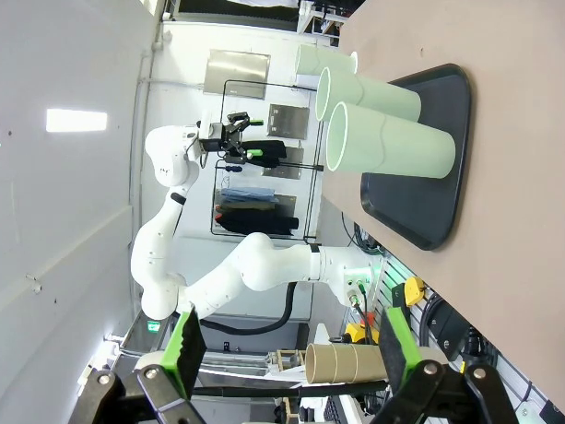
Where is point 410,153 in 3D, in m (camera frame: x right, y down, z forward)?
(0.156, -0.072, 0.385)

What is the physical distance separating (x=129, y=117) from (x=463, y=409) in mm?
4240

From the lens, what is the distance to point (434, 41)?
441 millimetres

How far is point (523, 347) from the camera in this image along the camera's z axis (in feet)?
0.79

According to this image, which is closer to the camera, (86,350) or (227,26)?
(86,350)

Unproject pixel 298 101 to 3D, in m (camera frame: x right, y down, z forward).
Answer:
(0.199, -1.417, 4.145)

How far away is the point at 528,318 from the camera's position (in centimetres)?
24.4

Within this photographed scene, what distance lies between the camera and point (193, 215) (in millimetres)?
4277

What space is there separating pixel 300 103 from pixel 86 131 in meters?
2.60

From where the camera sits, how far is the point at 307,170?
4.26 meters

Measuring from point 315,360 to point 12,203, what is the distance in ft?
7.21

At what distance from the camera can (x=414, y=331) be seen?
0.69m

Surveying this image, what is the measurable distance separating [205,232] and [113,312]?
5.184 ft

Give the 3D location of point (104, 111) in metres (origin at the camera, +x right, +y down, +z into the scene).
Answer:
(-1.822, -1.044, 2.995)

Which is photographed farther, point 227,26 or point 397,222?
point 227,26

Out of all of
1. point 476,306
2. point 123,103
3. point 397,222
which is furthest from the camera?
point 123,103

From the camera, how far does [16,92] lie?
159.0cm

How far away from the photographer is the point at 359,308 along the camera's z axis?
2.956ft

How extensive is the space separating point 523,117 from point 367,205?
421mm

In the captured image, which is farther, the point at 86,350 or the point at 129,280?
the point at 129,280

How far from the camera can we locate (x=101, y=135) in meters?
3.02

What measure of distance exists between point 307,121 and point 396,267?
11.822 ft

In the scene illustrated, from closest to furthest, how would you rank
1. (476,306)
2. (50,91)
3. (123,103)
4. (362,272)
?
(476,306)
(362,272)
(50,91)
(123,103)
